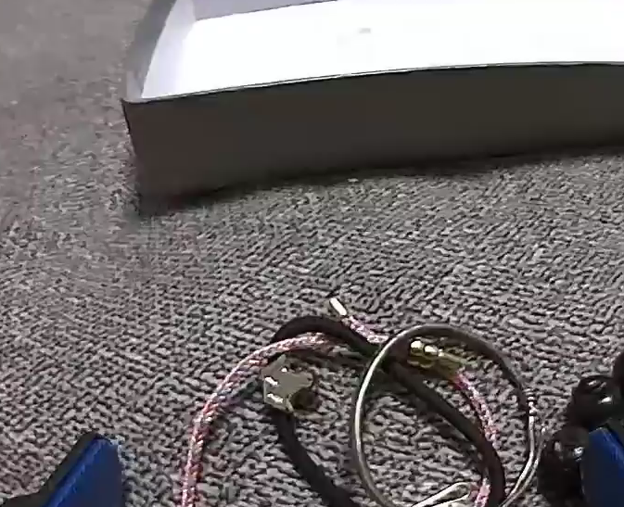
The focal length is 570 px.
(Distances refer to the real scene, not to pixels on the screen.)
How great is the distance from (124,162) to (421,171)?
0.113 meters

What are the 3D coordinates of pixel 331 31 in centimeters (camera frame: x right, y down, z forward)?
(0.9, -11.8, 28.7)

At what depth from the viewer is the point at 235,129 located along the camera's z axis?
169 mm

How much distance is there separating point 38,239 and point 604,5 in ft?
1.133

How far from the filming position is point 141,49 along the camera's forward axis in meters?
0.216

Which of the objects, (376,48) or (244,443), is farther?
(376,48)

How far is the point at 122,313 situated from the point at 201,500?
5.6 cm

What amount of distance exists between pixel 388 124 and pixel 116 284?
95 mm

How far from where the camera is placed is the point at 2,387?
13.0cm

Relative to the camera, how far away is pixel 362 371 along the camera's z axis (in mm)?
132

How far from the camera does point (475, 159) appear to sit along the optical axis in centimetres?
18.4

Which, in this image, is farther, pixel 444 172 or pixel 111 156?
pixel 111 156

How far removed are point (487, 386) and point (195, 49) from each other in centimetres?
23.3

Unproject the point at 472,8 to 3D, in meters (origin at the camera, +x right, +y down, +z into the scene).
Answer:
(0.091, -0.143, 0.302)

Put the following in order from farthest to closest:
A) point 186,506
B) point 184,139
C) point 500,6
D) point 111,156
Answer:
point 500,6 → point 111,156 → point 184,139 → point 186,506

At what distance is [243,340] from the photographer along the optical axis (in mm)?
138

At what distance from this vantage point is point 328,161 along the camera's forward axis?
18.1 centimetres

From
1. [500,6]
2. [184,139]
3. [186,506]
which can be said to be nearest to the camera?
[186,506]

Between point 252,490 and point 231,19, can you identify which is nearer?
point 252,490

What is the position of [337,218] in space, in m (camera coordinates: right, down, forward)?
(0.007, -0.010, 0.167)

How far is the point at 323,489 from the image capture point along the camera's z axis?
117mm

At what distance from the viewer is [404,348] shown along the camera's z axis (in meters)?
0.128
